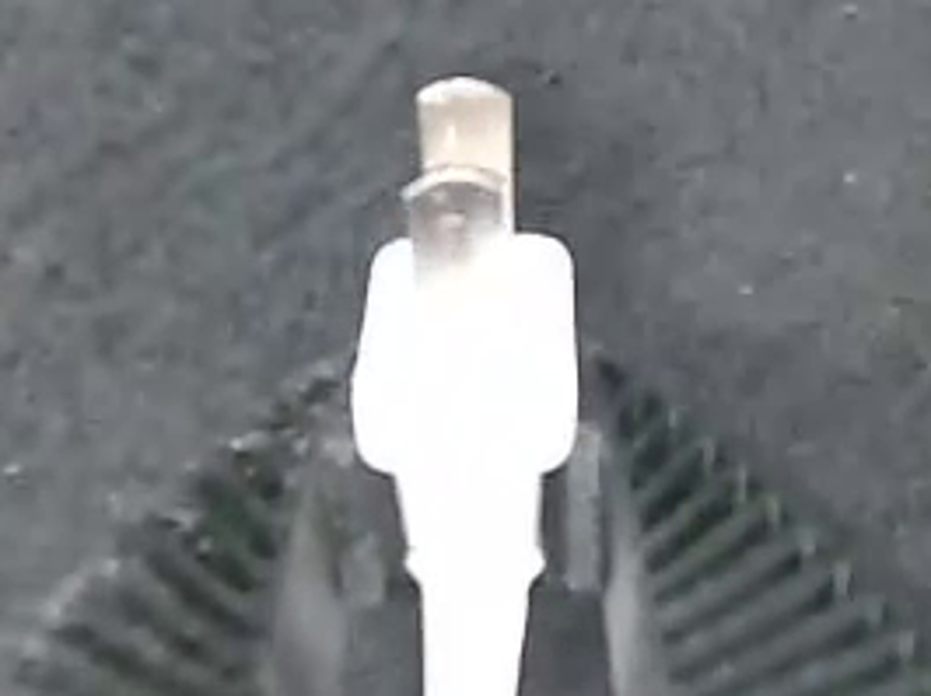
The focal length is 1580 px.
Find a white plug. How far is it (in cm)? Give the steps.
Position in the image: (463, 382)
Edge pixels: (355, 409), (575, 409)
Span in the image = 575 - 355 = 220 px
True span ≈ 1.6 cm
Distance from the camera = focal length · true span / span in the image = 1580 · 1.6 / 220 = 11.5 cm
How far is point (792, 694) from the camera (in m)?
0.091
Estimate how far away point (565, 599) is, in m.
0.131
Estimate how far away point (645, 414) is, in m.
0.118
